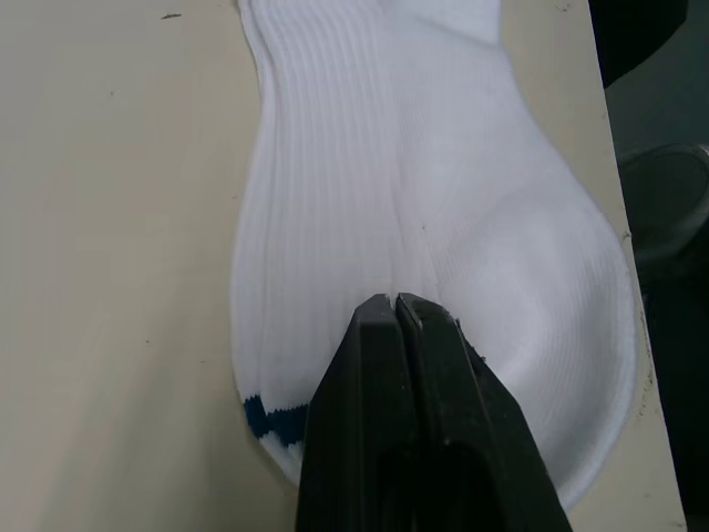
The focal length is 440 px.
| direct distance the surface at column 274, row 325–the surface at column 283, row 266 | 1.5 centimetres. |
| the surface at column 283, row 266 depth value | 10.5 centimetres. |
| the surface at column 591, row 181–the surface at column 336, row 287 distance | 8.0 centimetres. |
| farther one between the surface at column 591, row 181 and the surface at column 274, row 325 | The surface at column 591, row 181. |
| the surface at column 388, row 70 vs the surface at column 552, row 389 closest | The surface at column 552, row 389. |
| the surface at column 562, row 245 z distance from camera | 10.5 centimetres. |
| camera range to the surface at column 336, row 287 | 10.1 centimetres. |
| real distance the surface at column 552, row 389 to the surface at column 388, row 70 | 10.6 centimetres. |
